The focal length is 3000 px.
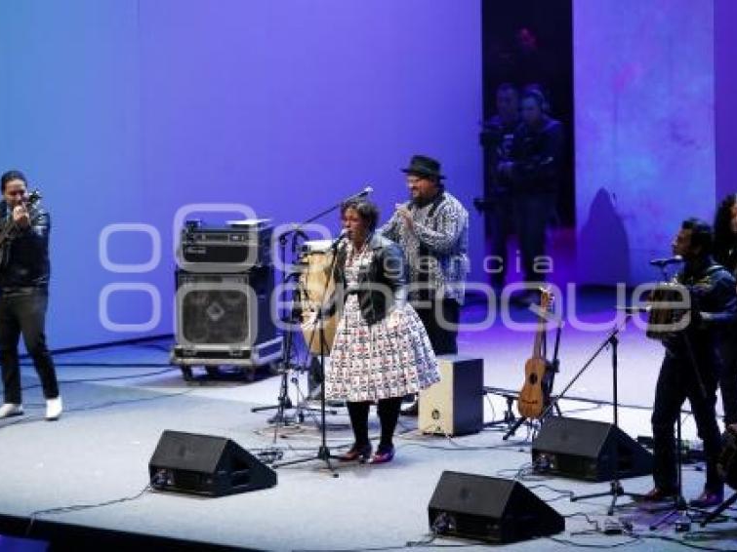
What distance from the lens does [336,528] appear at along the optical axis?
601 inches

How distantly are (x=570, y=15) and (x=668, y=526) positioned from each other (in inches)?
781

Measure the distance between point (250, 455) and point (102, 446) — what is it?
2.93 m

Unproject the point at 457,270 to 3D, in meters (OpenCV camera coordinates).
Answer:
(0.62, -0.04, 21.03)

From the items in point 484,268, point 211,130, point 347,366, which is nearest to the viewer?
point 347,366

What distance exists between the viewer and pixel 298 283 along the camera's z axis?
21001mm

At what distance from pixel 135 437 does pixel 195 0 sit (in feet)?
31.6

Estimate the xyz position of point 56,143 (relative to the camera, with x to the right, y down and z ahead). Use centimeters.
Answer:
(-284, -120, 2729)

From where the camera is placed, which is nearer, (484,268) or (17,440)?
(17,440)

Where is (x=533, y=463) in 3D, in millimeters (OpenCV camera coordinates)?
(960, 1094, 17436)

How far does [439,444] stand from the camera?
19.4 m

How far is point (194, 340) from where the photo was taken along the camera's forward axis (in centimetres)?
2472

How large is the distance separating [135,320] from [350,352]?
11459mm

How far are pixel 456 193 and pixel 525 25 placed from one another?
211cm

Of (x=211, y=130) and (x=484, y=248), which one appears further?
(x=484, y=248)

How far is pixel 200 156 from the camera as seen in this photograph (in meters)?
29.5

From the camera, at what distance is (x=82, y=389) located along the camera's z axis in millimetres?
24114

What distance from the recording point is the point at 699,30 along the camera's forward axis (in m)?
31.3

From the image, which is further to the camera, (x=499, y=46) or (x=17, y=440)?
(x=499, y=46)

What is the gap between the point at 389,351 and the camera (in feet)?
57.9

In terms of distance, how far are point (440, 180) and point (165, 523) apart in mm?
6053

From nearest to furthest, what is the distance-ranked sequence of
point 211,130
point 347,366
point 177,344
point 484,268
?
1. point 347,366
2. point 177,344
3. point 211,130
4. point 484,268

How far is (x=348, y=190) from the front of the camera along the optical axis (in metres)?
32.2
